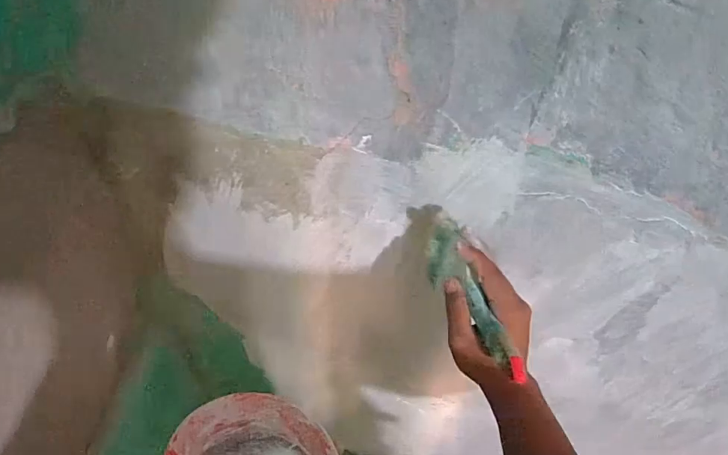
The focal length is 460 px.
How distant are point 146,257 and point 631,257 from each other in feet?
2.112

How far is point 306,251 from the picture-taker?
577 millimetres

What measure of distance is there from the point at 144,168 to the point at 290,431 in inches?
13.69

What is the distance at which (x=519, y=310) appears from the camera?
38.9cm

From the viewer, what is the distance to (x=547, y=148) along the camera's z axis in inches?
15.77

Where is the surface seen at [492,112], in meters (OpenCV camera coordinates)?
(0.115, -0.105, 0.393)

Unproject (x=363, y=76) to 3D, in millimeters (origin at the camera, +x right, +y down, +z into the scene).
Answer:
(2, -134, 394)

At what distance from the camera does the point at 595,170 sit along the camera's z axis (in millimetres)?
401

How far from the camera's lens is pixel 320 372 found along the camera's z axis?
2.641 ft

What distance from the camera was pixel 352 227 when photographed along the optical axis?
1.735 ft

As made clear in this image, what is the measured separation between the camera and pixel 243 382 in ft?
2.758

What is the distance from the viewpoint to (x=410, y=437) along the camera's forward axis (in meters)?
0.960

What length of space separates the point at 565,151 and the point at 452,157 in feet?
0.359

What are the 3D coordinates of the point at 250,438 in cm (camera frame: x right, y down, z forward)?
(-9.7, 18.2, 36.3)

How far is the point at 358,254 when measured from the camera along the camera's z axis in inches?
22.03
